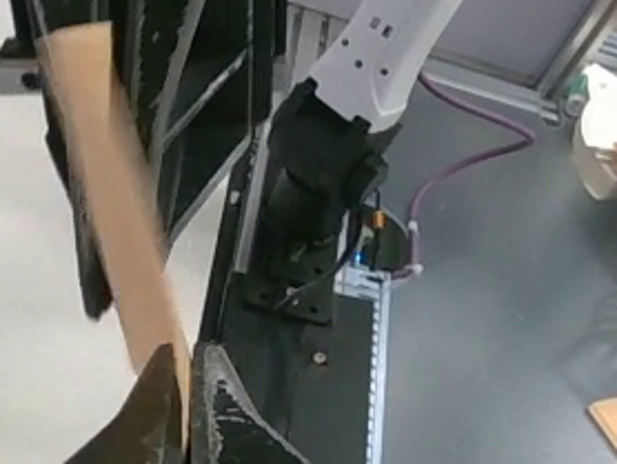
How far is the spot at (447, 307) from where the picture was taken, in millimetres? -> 738 mm.
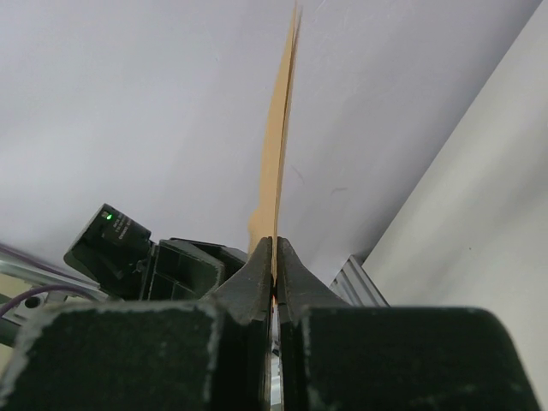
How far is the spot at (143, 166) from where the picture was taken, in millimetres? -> 632 mm.
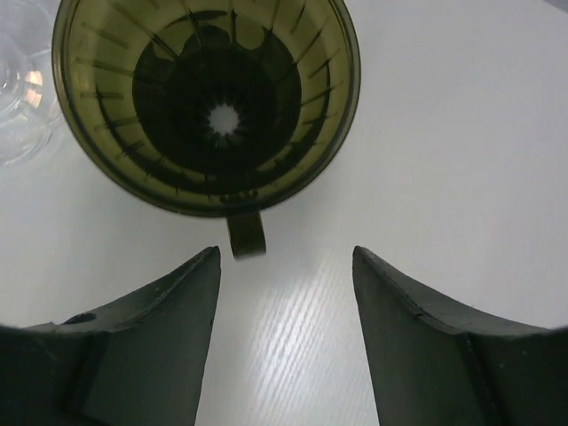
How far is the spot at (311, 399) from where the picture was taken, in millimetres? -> 217 mm.
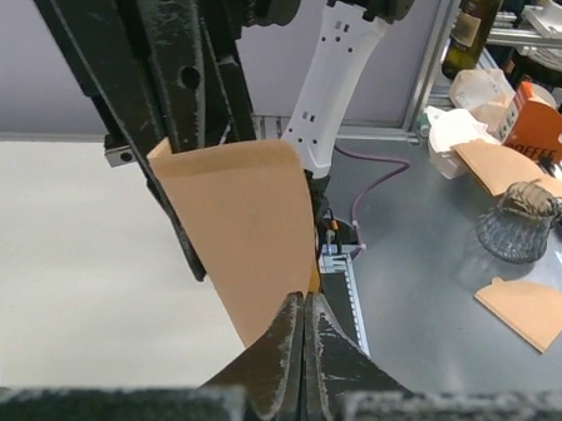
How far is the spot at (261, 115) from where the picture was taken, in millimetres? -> 942 mm.
